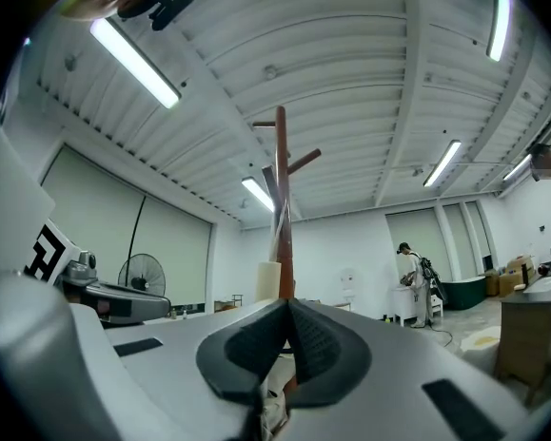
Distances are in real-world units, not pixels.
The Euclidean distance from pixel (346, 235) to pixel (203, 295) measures 18.5 feet.
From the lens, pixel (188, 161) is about 10.1 feet away.
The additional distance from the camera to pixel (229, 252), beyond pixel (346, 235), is 3.0 feet.
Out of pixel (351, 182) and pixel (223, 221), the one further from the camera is pixel (223, 221).
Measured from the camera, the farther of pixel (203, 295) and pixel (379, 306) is pixel (203, 295).
